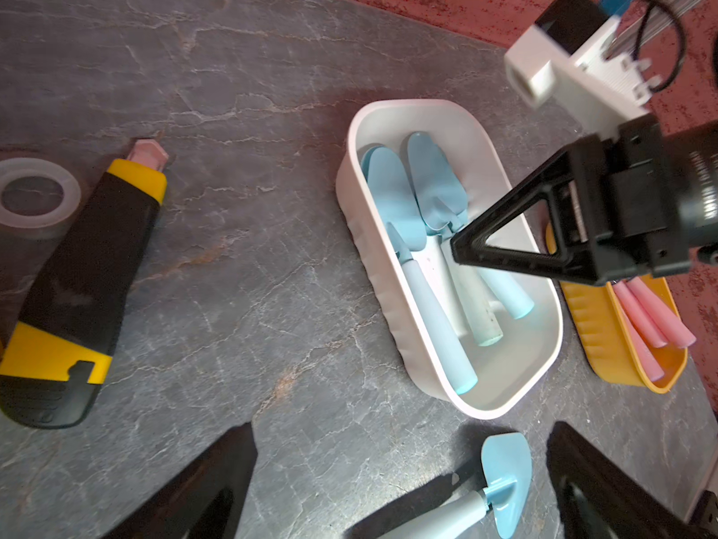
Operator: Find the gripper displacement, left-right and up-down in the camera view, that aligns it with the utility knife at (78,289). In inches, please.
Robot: left by 6.7 in, then up by 0.2 in
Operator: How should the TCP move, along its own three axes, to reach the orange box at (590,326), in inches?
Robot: right by 9.7 in, then down by 5.9 in, then forward by 9.8 in
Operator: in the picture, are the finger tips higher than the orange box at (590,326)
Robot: no
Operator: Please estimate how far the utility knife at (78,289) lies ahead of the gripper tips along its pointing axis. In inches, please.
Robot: 3.0 in
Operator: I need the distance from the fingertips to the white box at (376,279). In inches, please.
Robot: 6.3 in
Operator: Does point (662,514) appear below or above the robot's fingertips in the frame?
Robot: below
